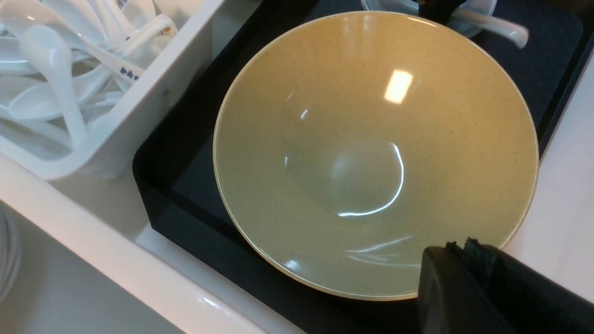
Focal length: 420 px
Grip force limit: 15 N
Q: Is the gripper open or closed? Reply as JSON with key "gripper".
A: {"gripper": "open"}
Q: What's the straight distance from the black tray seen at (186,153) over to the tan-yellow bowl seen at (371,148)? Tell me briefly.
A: The distance is about 17 cm.
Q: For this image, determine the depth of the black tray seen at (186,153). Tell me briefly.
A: The black tray seen at (186,153) sits about 39 cm away.
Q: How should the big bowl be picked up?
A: Grip it firmly by the rim and keep it level, as its glossy surface may be slippery.
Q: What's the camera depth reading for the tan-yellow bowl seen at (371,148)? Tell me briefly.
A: 37 cm from the camera.
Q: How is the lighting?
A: Bright enough, with glare on shiny surfaces.
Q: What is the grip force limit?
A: The grip force limit is 15 N.
